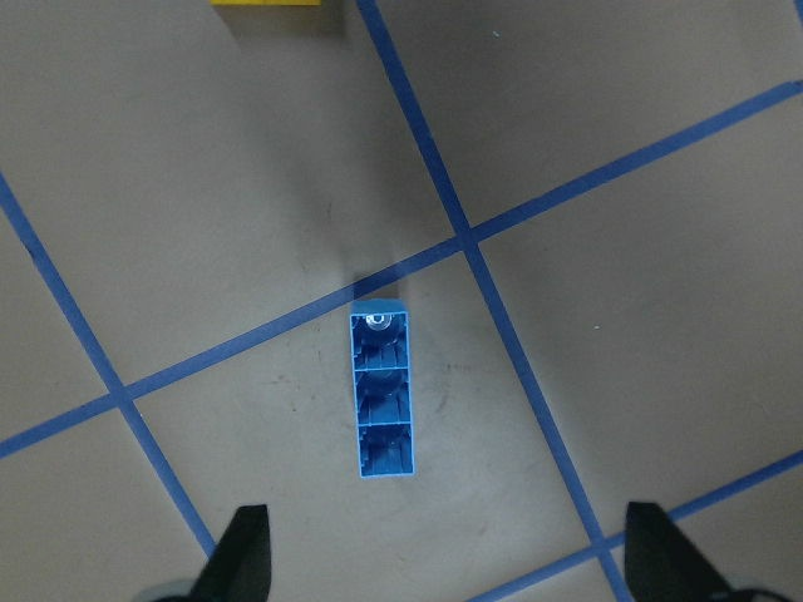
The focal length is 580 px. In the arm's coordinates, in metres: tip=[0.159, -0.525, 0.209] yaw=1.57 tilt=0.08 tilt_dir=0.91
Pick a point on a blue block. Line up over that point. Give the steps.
Blue block: at (380, 322)
Going straight down, the gripper lands at: (410, 357)
Offset right in the image ≈ -0.016 m
Offset up in the image ≈ 0.016 m
Image right, in the arm's axes = (cos(yaw), sin(yaw)) = (cos(1.57), sin(1.57)) = (0.001, 1.000)
Image up, in the arm's axes = (-sin(yaw), cos(yaw)) = (-1.000, 0.001)
Move = offset right * image right + offset up * image up = -0.016 * (0.001, 1.000) + 0.016 * (-1.000, 0.001) = (-0.016, -0.016) m
Target = tip + move = (0.159, -0.525) + (-0.016, -0.016) = (0.143, -0.541) m
Length of the move = sqrt((-0.016)^2 + (-0.016)^2) = 0.023 m
Lined up before the move (within 0.02 m)? 0.023 >= 0.02, so no
